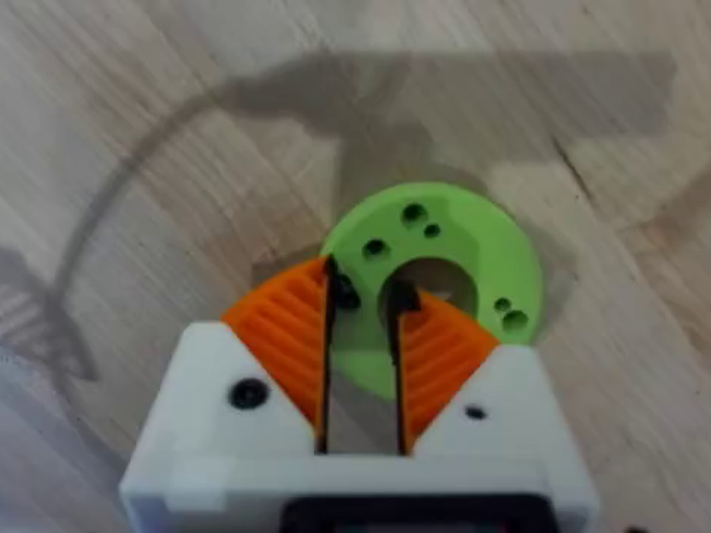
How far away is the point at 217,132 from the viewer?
204mm

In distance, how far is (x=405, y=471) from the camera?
108 mm

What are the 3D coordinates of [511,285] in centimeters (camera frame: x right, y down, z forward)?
(5.6, 0.7, 19.6)

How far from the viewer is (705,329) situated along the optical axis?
0.755 feet

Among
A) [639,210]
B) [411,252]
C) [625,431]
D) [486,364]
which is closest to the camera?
[486,364]

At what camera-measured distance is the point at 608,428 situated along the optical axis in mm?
243

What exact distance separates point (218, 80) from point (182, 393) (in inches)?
4.62

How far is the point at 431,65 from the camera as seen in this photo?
19.8 centimetres

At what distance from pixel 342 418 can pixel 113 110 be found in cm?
15.6

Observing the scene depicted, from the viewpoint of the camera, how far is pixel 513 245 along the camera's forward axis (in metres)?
0.194

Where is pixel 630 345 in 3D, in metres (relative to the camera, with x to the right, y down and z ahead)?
(0.117, 0.034, 0.232)

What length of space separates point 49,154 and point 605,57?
0.693 ft

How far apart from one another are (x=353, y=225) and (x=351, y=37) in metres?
0.069

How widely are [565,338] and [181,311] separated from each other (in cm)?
16.1

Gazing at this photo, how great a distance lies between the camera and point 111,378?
0.763 feet

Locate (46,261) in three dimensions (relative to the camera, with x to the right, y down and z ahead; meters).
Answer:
(-0.124, -0.002, 0.217)

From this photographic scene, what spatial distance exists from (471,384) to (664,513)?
0.177 metres

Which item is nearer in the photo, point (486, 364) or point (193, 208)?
point (486, 364)

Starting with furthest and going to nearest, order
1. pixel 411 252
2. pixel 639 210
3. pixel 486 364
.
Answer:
pixel 639 210 > pixel 411 252 > pixel 486 364

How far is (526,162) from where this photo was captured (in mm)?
209

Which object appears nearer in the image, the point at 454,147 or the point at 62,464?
the point at 454,147

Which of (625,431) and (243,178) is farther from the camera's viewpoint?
(625,431)

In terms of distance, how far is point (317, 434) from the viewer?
128 millimetres
